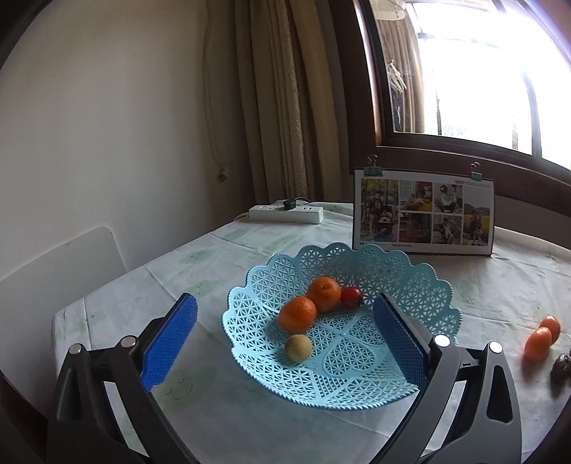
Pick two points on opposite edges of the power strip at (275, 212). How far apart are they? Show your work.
True size ≈ 19.0 cm
Opposite edges: (248, 211), (323, 215)
Size in the image = √((323 - 248)² + (215 - 211)²) = 75 px
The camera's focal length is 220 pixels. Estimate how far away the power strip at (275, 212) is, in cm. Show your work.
Depth = focal length × true size / size in the image = 220 × 19.0 / 75 = 55.7 cm
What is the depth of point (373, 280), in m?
0.252
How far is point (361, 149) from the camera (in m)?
0.761
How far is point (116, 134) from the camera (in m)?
0.480
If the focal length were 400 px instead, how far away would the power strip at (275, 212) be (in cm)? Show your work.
Depth = focal length × true size / size in the image = 400 × 19.0 / 75 = 101.3 cm
